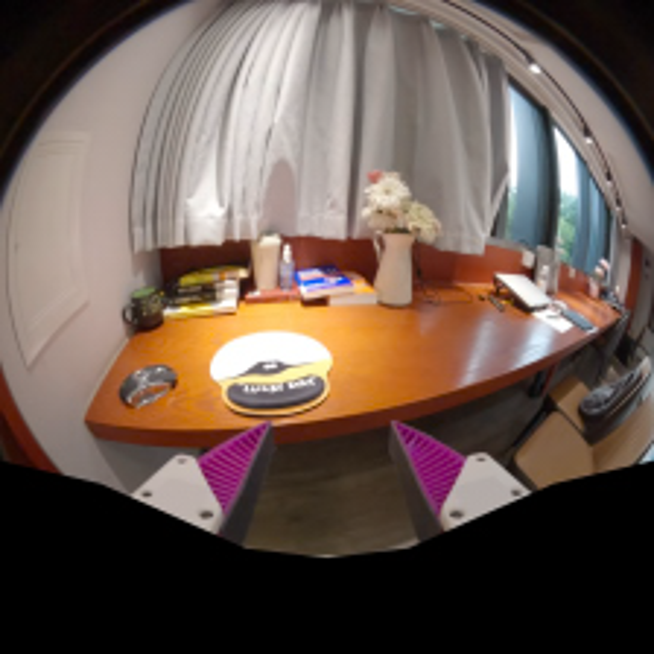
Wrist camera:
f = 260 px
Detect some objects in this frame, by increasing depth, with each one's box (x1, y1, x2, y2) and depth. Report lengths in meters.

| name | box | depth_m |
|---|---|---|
| mouse pad | [210, 330, 333, 415] | 0.450 |
| dark green mug | [123, 286, 164, 330] | 0.519 |
| white flower | [365, 172, 412, 213] | 0.591 |
| white flower | [406, 201, 441, 245] | 0.611 |
| white flower | [368, 210, 397, 231] | 0.640 |
| yellow book | [164, 295, 239, 318] | 0.651 |
| yellow book | [178, 266, 251, 286] | 0.687 |
| clear spray bottle | [280, 242, 295, 289] | 0.725 |
| white flower vase | [374, 234, 415, 307] | 0.737 |
| yellow book | [327, 272, 377, 307] | 0.742 |
| blue book | [295, 266, 353, 298] | 0.759 |
| silver laptop | [493, 274, 552, 309] | 0.902 |

